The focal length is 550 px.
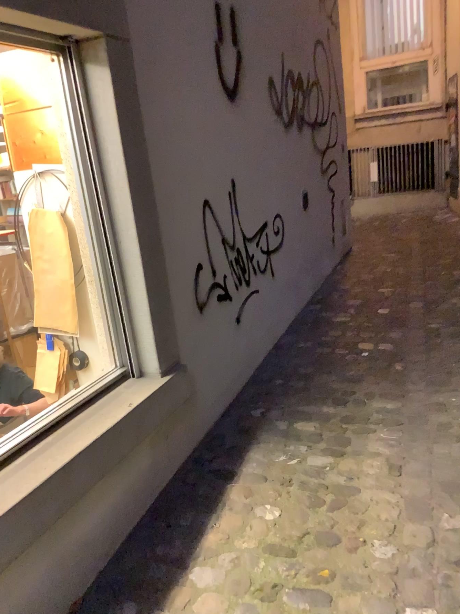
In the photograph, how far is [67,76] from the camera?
178 centimetres

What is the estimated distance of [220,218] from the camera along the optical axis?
8.43 feet

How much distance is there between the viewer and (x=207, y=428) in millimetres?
2396

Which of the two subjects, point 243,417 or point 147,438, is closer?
point 147,438

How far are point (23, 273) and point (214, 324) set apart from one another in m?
1.07

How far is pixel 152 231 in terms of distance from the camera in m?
1.98

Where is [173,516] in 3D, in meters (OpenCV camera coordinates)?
(-0.19, 0.72, 1.88)

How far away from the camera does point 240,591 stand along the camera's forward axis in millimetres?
1554

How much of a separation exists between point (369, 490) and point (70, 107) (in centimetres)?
164

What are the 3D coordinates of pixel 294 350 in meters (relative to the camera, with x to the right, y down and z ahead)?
(0.36, 0.24, 3.04)

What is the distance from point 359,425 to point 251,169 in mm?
1439

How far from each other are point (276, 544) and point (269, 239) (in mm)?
1842

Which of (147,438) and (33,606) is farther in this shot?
(147,438)

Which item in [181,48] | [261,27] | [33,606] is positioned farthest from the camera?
[261,27]

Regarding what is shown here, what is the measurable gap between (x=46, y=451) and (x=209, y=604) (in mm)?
623

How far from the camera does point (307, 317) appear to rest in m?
3.52

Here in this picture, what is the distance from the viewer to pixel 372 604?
1467 millimetres

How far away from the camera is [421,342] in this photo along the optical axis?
9.66 feet

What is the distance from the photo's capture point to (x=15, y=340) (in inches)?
62.3

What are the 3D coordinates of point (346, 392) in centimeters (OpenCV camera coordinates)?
(54, 40, 255)

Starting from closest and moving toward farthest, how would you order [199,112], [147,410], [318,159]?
1. [147,410]
2. [199,112]
3. [318,159]

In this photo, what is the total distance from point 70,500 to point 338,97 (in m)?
4.35
